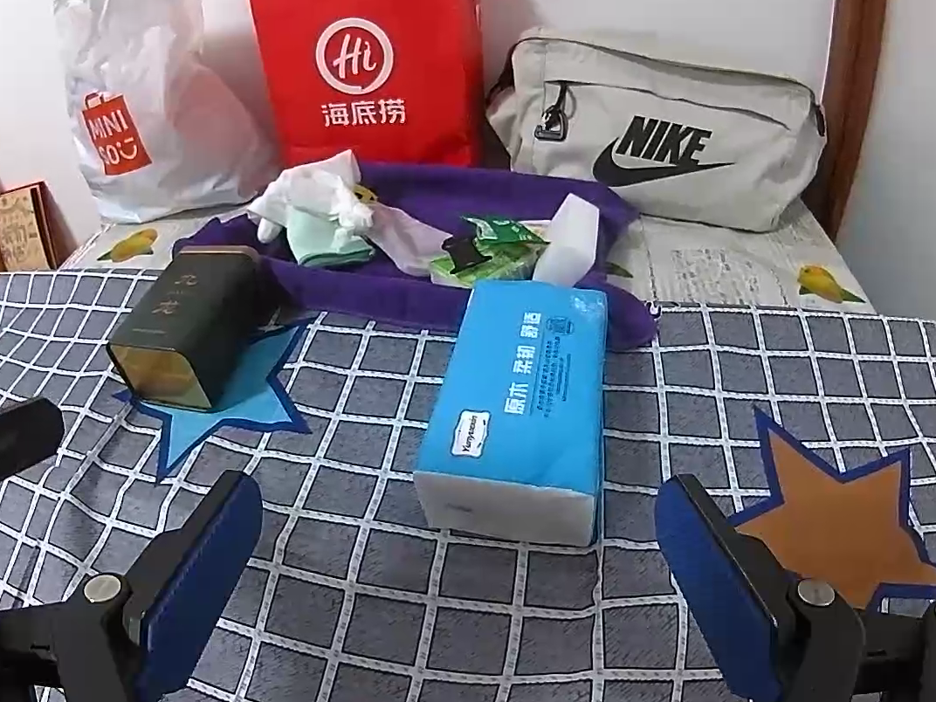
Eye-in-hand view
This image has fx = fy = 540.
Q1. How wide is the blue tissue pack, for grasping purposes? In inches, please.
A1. roughly 3.4 inches

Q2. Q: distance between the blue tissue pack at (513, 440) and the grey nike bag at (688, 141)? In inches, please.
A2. roughly 14.9 inches

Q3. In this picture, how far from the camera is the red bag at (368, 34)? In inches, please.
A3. roughly 18.9 inches

